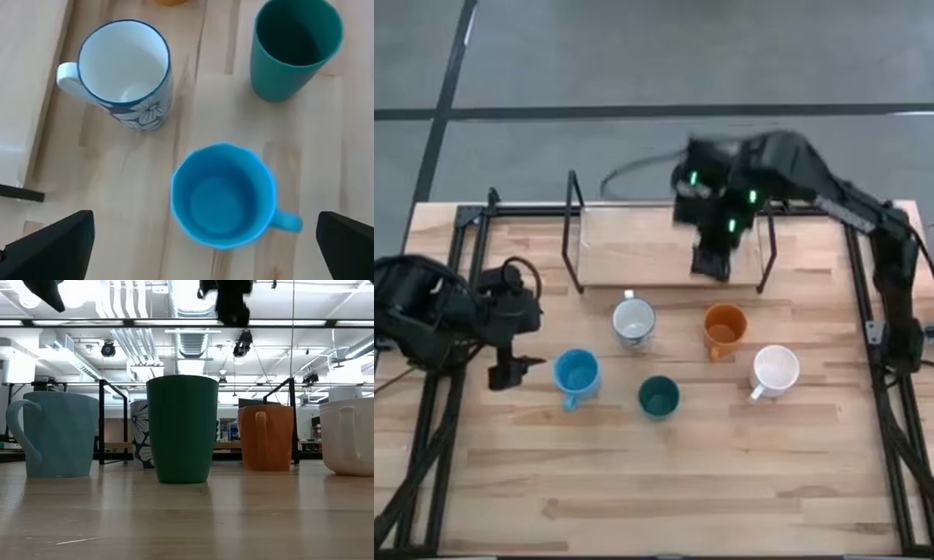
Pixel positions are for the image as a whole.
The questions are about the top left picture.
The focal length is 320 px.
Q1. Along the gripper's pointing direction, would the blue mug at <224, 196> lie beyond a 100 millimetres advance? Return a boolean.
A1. true

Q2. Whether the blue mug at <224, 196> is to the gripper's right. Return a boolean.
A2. true

